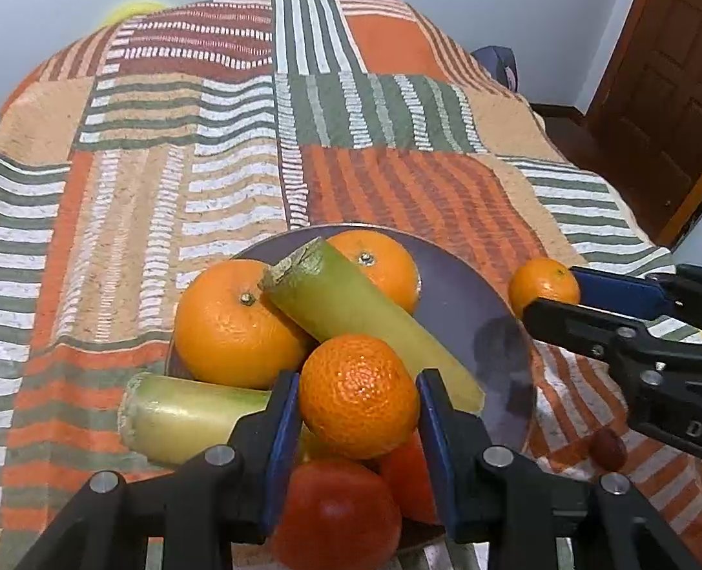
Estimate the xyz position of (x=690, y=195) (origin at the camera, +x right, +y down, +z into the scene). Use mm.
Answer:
(1044, -272, 866)

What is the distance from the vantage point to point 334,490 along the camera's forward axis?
11.9 centimetres

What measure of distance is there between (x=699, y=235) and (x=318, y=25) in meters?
1.252

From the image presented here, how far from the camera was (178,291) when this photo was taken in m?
0.223

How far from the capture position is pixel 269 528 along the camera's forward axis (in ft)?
0.227

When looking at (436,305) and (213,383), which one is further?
(436,305)

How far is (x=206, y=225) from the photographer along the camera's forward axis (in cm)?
26.2

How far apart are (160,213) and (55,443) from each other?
6.89 inches

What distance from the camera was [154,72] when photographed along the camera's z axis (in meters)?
0.330

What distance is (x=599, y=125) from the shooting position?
1697 millimetres

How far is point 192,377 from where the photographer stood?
181mm

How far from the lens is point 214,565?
0.050 meters

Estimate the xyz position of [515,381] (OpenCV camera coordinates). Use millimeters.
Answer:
(88, 52, 196)

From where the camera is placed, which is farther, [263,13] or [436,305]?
[263,13]

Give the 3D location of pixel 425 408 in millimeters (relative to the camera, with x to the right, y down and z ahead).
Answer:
(20, 33, 101)

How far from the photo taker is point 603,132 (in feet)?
5.528

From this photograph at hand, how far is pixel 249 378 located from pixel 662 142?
2.057 meters

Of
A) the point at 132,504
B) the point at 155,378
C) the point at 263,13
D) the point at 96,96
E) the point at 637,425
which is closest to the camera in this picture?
the point at 132,504

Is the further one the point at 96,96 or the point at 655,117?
the point at 655,117

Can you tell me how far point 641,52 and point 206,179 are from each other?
82.52 inches

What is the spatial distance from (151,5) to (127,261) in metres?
1.085

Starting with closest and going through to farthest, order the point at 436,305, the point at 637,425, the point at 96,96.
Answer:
the point at 637,425
the point at 436,305
the point at 96,96

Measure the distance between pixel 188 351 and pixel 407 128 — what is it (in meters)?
0.301
